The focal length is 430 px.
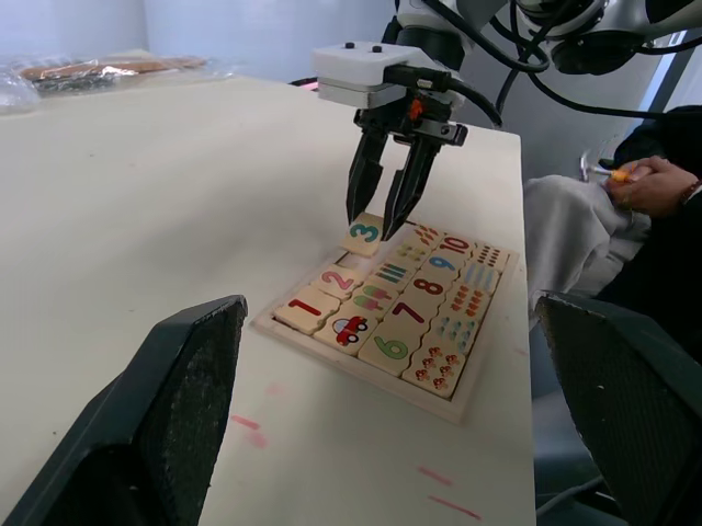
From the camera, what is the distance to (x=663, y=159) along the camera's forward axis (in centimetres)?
81.0

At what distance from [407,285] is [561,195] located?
2.177ft

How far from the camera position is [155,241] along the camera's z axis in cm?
31.0

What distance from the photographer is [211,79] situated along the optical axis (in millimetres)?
775

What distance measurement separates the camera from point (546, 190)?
0.84 meters

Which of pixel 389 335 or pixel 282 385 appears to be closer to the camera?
pixel 282 385

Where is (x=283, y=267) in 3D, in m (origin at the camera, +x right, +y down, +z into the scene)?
(-0.047, 0.004, 0.305)

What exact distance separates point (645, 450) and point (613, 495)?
0.047ft

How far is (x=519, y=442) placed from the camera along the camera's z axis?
0.21 meters

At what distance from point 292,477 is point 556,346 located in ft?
0.43

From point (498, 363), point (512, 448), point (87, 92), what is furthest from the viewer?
point (87, 92)

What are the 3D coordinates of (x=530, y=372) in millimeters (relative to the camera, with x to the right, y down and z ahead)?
(114, 69, 270)

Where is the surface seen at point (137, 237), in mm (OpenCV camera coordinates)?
(-154, -18, 311)

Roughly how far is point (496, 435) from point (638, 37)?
333 millimetres

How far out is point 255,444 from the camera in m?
0.19

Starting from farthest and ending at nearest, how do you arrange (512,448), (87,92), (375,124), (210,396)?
(87,92)
(375,124)
(512,448)
(210,396)

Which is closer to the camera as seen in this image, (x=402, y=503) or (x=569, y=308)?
(x=569, y=308)

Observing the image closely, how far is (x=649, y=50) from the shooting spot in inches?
14.10

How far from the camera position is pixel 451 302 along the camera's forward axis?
291 mm

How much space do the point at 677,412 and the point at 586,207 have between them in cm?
87.3

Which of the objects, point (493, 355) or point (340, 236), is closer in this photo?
point (493, 355)

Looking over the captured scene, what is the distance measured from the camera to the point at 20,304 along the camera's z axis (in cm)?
23.9

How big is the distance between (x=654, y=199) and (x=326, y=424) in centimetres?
83.1
